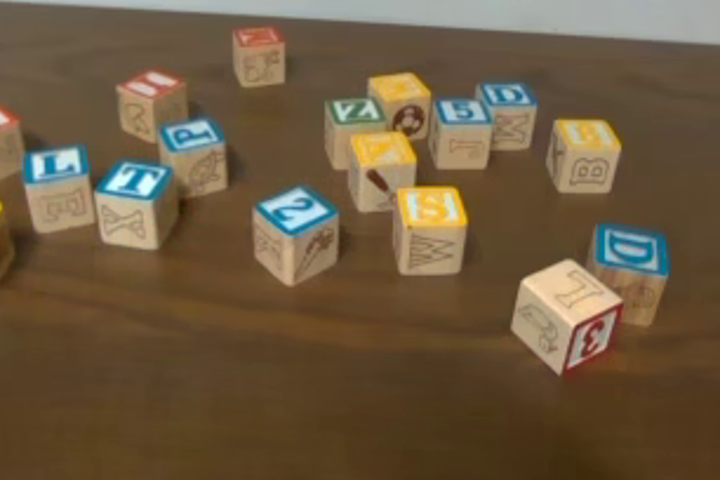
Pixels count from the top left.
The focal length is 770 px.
If you rotated this photo by 180 degrees, would the yellow-faced cube seen at [582, 158] be the lower of the two, compared with the wooden cube seen at [568, 309]?
yes
If the wooden cube seen at [568, 309] were shoved to the right across the picture, would it head toward the middle or the edge?
the edge
Suppose the gripper picks items starting from the bottom of the frame and working up. Which of the yellow-faced cube seen at [582, 158] or the wooden cube seen at [568, 309] does it pick first?
the wooden cube
